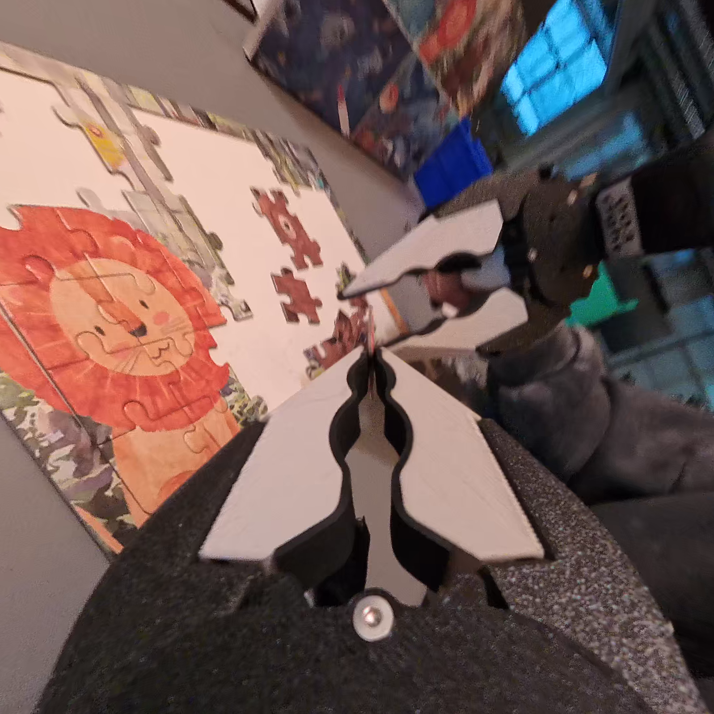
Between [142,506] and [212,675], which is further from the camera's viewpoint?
[142,506]

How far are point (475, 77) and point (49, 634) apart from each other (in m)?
0.626

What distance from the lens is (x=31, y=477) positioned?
0.115 m

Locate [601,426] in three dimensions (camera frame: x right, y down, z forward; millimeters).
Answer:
(283, 81, 388)

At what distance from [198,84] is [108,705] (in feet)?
1.078

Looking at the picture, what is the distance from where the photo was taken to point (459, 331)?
19.9cm

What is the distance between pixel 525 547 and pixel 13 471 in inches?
5.63

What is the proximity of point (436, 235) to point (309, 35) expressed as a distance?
0.280 metres

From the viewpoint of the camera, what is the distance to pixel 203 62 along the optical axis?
0.287m

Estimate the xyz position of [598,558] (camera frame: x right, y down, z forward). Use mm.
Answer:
(43, 36, 58)

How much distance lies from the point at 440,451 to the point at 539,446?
379mm

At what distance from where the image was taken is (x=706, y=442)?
0.360m

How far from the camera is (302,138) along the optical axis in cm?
36.3

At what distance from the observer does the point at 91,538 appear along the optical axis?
118 mm

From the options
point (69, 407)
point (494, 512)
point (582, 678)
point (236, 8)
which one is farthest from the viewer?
point (236, 8)

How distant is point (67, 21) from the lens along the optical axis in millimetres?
206

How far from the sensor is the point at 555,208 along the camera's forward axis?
20.8cm

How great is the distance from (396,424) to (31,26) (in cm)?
24.7

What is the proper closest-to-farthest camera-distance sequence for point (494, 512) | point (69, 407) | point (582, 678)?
point (582, 678) < point (494, 512) < point (69, 407)

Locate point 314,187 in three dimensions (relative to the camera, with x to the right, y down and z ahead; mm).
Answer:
(-35, -150, 342)

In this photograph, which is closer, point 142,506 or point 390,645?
point 390,645

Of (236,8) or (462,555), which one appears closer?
(462,555)

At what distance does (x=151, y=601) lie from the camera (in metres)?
0.056
